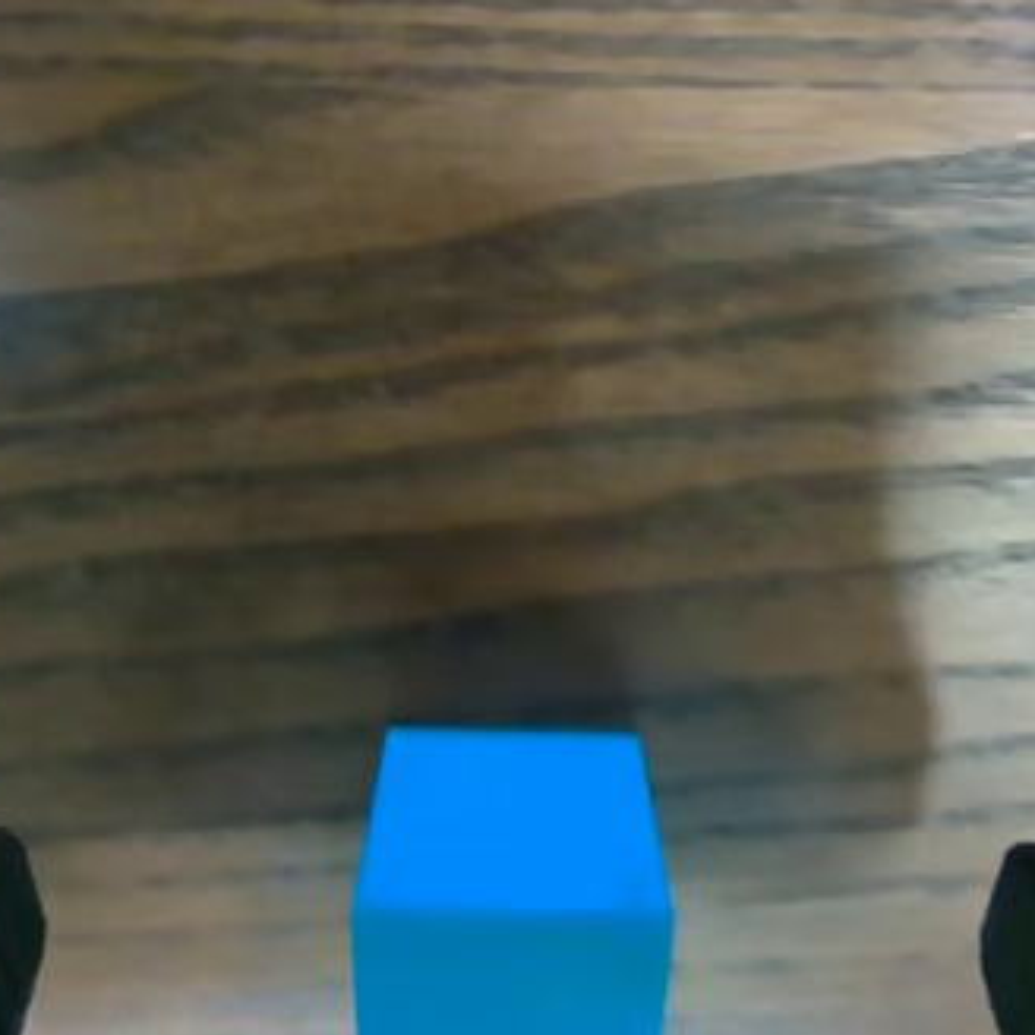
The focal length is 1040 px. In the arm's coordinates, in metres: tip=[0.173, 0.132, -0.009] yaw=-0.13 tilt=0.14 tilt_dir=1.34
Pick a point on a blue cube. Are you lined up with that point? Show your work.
Blue cube: at (512, 926)
Going straight down, the gripper lands at: (509, 895)
Offset right in the picture ~ 0.001 m
Offset up in the picture ~ 0.010 m, ignoring height (the point only appears below the landing spot because of the viewpoint)
Picture right, in the arm's axes = (cos(yaw), sin(yaw)) = (cos(-0.13), sin(-0.13)) = (0.992, -0.130)
Picture up, in the arm's axes = (-sin(yaw), cos(yaw)) = (0.130, 0.992)
Move = offset right * picture right + offset up * picture up = 0.001 * (0.992, -0.130) + 0.010 * (0.130, 0.992) = (0.002, 0.010) m
Goal = tip + move = (0.173, 0.132) + (0.002, 0.010) = (0.175, 0.142) m
Length of the move = sqrt(0.002**2 + 0.010**2) = 0.010 m
Lined up (within 0.02 m)? 0.010 < 0.02, so yes
